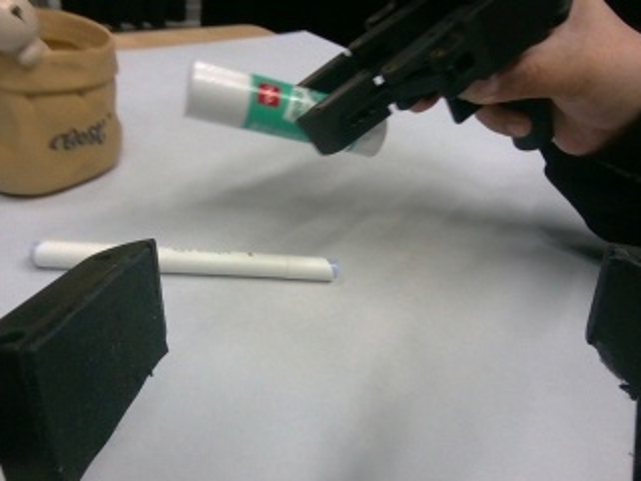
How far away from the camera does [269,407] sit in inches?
6.98

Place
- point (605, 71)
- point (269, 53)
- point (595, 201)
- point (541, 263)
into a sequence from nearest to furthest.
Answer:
point (605, 71)
point (595, 201)
point (541, 263)
point (269, 53)

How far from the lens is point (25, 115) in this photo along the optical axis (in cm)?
21.4

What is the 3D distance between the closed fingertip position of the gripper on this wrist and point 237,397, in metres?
0.098

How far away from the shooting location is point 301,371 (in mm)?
194

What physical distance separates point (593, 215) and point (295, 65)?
370 millimetres

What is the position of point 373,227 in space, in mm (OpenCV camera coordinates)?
(36, -9, 294)

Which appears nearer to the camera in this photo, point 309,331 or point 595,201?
point 309,331

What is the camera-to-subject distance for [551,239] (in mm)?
338

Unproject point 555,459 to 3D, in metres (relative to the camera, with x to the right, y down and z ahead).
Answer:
(0.103, 0.096, 0.186)

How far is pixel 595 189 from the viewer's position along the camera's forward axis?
273mm

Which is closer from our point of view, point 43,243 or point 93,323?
point 93,323

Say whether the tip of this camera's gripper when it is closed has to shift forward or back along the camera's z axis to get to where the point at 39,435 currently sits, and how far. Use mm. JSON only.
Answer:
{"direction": "back", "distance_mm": 55}

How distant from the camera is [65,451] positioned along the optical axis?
0.062 metres

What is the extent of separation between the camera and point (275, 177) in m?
0.315

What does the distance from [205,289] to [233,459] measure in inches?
3.39

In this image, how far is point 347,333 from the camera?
0.217 meters

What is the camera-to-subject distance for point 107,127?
0.254 metres

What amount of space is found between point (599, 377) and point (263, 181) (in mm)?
238

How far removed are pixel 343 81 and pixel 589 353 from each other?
206 millimetres

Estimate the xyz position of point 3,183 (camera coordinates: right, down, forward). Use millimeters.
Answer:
(-166, -30, 231)

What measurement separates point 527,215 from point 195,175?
10.49 inches

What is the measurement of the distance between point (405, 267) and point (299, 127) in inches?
4.44

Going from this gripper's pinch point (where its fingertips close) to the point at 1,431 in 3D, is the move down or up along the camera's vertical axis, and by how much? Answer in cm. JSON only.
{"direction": "down", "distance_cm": 1.8}

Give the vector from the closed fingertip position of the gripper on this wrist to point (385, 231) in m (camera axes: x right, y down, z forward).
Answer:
(0.031, -0.014, 0.181)

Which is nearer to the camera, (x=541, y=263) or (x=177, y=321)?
(x=177, y=321)

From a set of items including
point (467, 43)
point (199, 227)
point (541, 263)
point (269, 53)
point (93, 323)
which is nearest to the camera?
point (93, 323)
